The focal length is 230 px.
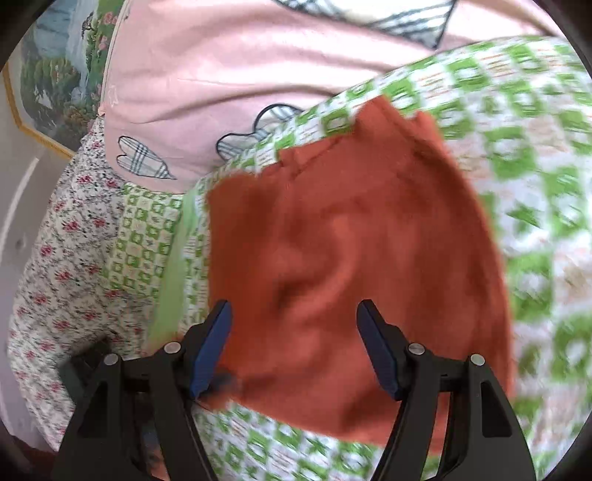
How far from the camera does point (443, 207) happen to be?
0.128 meters

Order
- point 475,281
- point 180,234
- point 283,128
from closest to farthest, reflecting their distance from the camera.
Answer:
point 475,281, point 283,128, point 180,234

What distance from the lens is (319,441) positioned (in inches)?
6.14

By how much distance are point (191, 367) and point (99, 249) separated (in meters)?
0.697

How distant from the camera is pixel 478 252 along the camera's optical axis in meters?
0.105

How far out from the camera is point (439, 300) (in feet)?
0.389

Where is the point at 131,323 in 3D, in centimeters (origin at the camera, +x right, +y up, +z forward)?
(-50.2, -23.9, 54.7)

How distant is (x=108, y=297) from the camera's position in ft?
1.678

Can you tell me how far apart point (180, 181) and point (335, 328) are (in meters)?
0.517

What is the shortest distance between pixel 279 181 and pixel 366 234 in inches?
4.87

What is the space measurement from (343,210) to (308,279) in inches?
2.60

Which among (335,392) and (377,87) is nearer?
(335,392)

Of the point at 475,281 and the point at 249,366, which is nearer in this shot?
the point at 475,281

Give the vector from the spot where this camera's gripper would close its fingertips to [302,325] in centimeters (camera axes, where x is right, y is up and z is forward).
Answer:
(0.6, -3.1, 5.8)

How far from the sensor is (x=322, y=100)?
248 mm

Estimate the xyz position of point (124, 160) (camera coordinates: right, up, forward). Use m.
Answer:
(-0.439, 0.222, 0.440)

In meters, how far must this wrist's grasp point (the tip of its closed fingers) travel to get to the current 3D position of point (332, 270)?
0.065

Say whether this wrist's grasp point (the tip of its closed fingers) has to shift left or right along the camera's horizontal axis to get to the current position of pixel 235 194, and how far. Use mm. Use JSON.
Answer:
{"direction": "left", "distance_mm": 79}

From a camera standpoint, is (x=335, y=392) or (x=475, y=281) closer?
(x=475, y=281)

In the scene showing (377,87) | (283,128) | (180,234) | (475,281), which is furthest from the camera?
(180,234)

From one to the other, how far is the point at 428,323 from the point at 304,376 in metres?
0.112

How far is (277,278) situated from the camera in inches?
8.33

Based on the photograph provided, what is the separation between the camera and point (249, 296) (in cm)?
22.3

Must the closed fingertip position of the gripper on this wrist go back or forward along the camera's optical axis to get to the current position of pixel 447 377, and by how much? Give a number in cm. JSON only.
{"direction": "back", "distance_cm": 6.5}

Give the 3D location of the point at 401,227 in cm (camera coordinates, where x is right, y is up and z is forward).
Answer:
(7.7, 1.3, 15.1)

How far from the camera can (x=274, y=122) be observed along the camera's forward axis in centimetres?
29.7

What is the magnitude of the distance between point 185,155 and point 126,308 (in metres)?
0.504
